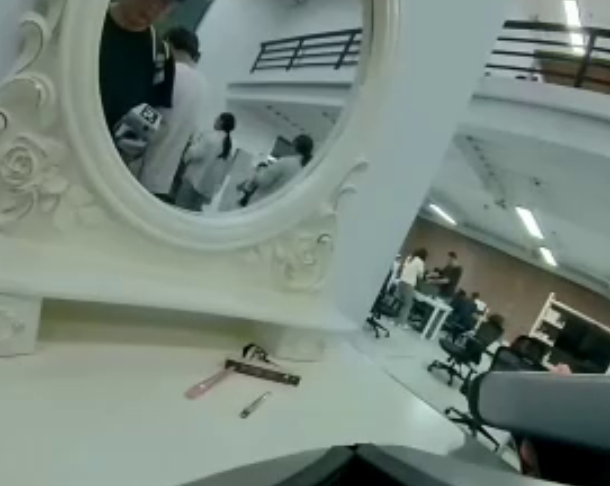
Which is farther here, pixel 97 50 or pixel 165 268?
pixel 165 268

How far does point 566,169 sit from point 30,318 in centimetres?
383.2

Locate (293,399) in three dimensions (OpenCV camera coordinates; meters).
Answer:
(-0.021, 0.243, 0.495)

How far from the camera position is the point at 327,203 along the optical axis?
2.302 ft

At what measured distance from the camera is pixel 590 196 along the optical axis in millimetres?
2961

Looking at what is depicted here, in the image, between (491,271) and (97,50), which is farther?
(491,271)

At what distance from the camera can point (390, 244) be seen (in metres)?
0.94

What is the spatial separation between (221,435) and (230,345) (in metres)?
0.23

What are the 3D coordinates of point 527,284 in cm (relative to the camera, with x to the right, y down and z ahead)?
(331.0, 56.0, 441.3)

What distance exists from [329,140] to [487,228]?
15.673 ft

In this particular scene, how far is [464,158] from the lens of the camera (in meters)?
3.89

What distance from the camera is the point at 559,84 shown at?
2.51 meters

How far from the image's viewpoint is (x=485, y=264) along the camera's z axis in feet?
15.52

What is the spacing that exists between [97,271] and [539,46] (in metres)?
3.96

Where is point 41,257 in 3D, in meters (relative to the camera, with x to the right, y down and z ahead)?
(-0.338, 0.010, 0.386)

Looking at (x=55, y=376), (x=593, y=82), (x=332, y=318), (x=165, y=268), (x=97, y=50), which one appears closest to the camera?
(x=55, y=376)

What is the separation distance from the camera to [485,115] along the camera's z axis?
9.162 ft

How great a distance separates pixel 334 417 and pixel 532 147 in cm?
318.7

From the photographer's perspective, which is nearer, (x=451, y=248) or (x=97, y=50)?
(x=97, y=50)

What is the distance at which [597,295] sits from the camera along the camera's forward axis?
394.7 cm

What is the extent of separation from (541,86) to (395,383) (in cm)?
290.2

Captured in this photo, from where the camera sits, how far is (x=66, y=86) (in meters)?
0.37

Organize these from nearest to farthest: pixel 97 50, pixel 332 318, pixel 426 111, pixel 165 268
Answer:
pixel 97 50 < pixel 165 268 < pixel 332 318 < pixel 426 111
